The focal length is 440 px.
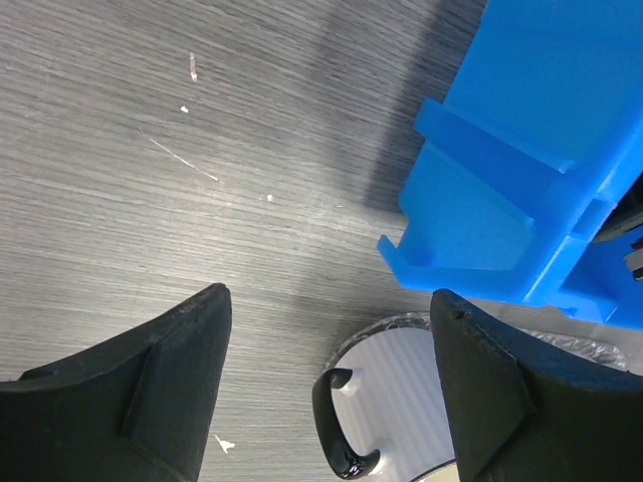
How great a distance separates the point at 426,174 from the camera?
0.199 meters

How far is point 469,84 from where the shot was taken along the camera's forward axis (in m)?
0.179

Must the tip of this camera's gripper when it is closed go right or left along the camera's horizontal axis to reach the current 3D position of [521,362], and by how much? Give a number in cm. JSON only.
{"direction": "right", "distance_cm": 3.5}

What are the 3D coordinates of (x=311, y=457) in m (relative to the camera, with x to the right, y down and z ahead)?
(-0.007, 0.167, 0.333)

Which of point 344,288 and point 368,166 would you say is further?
point 344,288

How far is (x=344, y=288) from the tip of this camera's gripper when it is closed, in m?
0.107

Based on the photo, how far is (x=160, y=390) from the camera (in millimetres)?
91

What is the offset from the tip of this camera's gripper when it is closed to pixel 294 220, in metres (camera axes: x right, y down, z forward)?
(-0.016, -0.029, 0.075)

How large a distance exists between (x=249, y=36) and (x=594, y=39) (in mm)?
124

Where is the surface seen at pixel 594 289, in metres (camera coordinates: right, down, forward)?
(0.150, 0.027, 0.232)

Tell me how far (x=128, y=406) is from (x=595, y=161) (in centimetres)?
13.3

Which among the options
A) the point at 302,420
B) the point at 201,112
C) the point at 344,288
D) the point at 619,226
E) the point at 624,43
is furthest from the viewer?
the point at 302,420

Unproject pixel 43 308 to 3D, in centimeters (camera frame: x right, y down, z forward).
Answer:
(-13.7, 3.3, 21.7)

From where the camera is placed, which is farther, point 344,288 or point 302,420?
point 302,420

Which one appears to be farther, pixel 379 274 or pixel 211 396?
pixel 379 274

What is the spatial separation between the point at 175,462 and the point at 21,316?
163mm

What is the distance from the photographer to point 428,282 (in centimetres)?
18.4

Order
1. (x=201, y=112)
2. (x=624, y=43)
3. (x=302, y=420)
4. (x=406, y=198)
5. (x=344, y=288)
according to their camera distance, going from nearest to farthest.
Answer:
(x=624, y=43) → (x=201, y=112) → (x=406, y=198) → (x=344, y=288) → (x=302, y=420)

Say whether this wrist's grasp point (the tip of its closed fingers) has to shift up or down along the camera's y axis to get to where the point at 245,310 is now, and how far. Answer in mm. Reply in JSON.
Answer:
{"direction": "down", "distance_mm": 21}

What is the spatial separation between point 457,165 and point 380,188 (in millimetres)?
57

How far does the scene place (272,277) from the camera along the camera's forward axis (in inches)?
9.40

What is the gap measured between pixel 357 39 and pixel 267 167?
6.9 cm

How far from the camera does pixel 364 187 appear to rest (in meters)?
0.224

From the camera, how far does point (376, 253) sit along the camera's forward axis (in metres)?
0.247

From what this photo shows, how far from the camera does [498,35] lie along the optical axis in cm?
16.8

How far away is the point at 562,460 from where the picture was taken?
6.3cm

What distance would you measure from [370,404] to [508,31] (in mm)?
184
